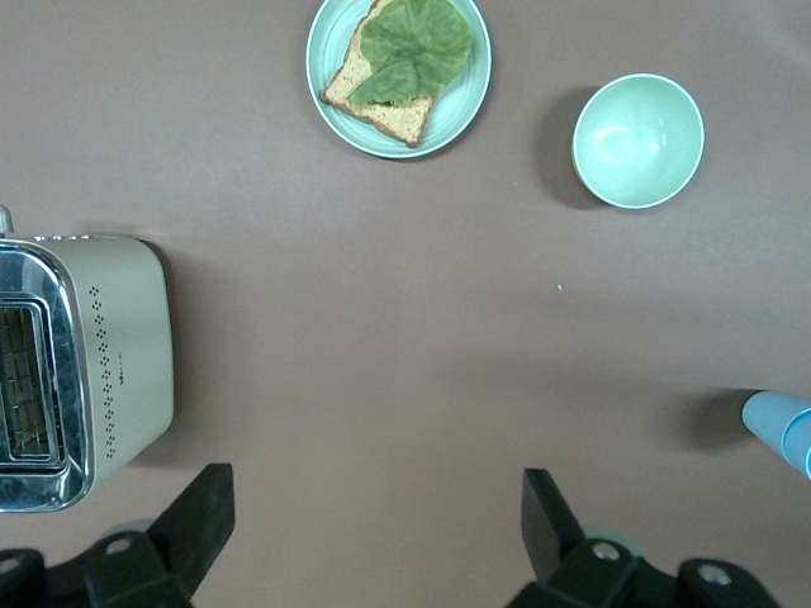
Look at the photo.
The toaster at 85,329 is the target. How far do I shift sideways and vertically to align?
27.8 cm to the left, 2.0 cm up
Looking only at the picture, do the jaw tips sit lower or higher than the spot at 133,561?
higher
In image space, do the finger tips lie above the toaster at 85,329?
no
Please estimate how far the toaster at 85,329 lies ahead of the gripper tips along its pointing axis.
27.0 cm
